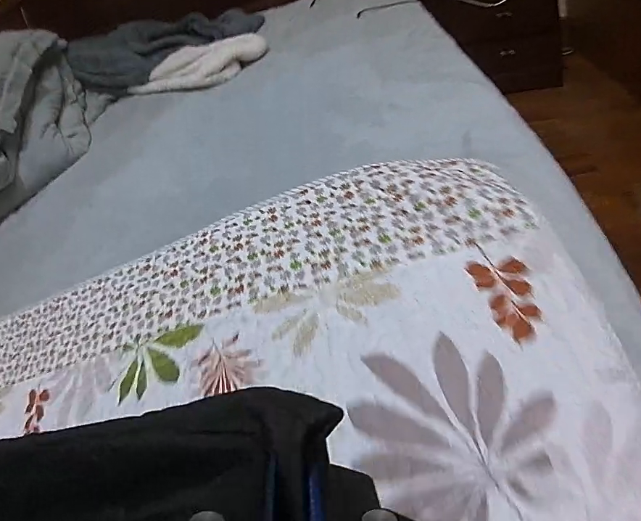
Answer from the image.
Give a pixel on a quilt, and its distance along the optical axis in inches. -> x=436, y=408, 12.9 inches
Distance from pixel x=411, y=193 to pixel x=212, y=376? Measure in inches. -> 11.8
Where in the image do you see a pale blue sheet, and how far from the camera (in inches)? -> x=255, y=117, 31.3 inches
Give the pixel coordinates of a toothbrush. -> Toothbrush not visible
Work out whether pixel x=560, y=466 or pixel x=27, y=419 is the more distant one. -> pixel x=27, y=419
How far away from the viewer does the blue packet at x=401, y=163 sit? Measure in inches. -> Not found
